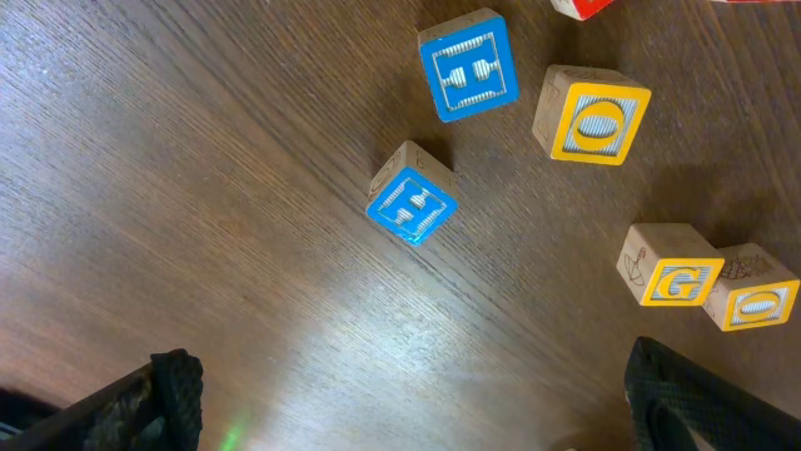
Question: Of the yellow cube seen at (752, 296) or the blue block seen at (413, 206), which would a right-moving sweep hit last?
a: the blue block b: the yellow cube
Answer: b

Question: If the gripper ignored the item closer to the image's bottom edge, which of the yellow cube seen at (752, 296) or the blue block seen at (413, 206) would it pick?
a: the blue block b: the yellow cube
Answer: a

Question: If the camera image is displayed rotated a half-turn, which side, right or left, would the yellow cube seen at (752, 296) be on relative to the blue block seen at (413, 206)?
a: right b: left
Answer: b

